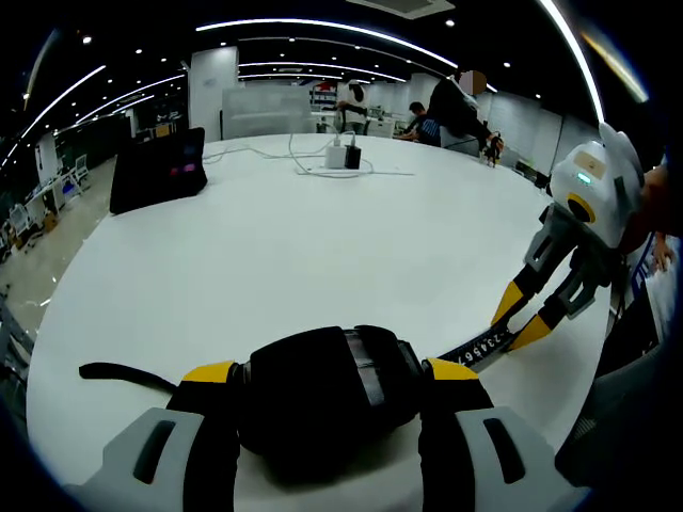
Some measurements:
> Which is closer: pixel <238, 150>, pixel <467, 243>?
pixel <467, 243>
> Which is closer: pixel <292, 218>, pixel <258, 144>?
pixel <292, 218>
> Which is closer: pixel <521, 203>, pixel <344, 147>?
pixel <344, 147>
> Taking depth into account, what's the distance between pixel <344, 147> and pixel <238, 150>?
about 38.6 cm
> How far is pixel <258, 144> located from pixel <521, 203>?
about 96.0 cm
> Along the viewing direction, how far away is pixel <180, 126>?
about 330.4 cm
